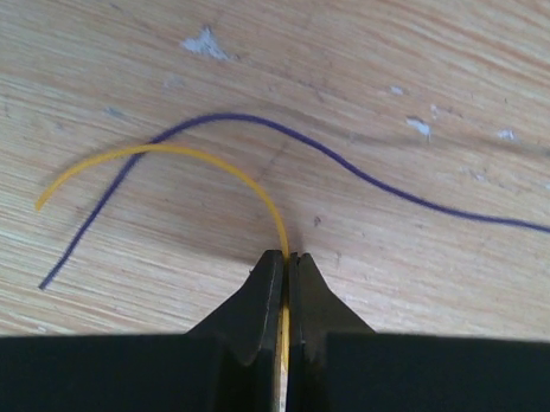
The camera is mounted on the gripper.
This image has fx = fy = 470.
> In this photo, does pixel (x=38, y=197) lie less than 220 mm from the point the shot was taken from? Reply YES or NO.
YES
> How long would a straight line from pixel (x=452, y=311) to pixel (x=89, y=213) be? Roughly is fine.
128 mm
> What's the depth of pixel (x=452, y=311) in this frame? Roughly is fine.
165 mm
